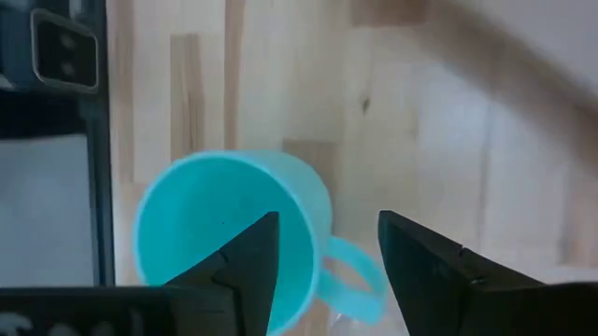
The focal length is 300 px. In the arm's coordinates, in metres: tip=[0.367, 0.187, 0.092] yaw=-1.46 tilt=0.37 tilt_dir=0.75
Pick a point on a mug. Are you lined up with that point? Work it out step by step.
Mug: pixel (188, 214)
Going straight down, the gripper lands at: (348, 187)
Gap right in the image ≈ -0.077 m
Gap up in the image ≈ -0.007 m
Image right, in the arm's axes = (cos(yaw), sin(yaw)) = (cos(-1.46), sin(-1.46)) = (0.111, -0.994)
Image up, in the arm's axes = (-sin(yaw), cos(yaw)) = (0.994, 0.111)
Move = gap right × image right + gap up × image up = -0.077 × (0.111, -0.994) + (-0.007) × (0.994, 0.111) = (-0.016, 0.076) m
Goal = tip + move = (0.367, 0.187) + (-0.016, 0.076) = (0.351, 0.263) m
Length of the move = √((-0.016)² + 0.076²) = 0.078 m
Lined up (within 0.02 m)? 0.078 ≥ 0.02, so no
